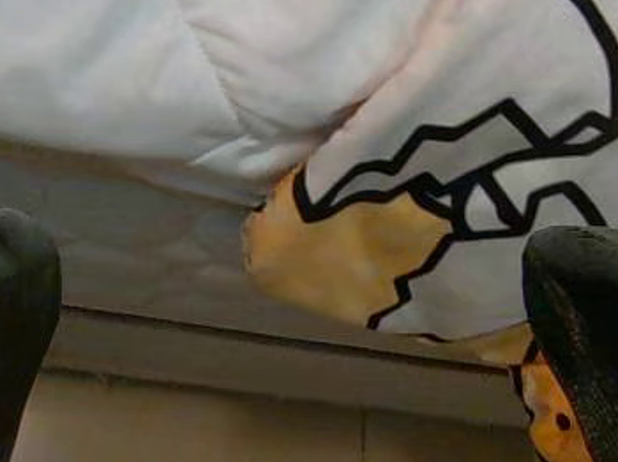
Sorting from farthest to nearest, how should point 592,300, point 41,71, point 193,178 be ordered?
1. point 193,178
2. point 41,71
3. point 592,300

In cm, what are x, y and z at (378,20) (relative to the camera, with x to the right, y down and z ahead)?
(2.6, -7.9, 26.7)

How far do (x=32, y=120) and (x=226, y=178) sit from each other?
83 mm

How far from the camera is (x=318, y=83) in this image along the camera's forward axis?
0.889ft

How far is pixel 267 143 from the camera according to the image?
0.282 metres

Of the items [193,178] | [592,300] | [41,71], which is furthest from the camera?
[193,178]

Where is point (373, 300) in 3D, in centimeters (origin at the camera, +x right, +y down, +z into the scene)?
(2.9, 3.2, 34.5)

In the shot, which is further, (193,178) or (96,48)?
(193,178)

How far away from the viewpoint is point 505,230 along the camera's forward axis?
0.313 meters

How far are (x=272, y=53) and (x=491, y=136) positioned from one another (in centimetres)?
9.1

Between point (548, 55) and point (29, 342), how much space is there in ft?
0.772

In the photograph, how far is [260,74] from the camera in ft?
0.873

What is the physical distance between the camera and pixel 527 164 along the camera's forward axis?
0.293m

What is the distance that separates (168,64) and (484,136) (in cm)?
12.4

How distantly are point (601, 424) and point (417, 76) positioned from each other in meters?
0.193

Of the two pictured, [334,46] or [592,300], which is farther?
[334,46]

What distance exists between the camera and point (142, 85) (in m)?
0.258

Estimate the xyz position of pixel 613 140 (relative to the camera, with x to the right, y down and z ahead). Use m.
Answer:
(0.118, -0.036, 0.290)

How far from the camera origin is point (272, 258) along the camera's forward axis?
0.307 meters

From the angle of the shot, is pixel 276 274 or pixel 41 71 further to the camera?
pixel 276 274

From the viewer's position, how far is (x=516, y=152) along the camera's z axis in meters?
0.289

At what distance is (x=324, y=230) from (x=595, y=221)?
0.115 meters

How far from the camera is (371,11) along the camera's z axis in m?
0.266
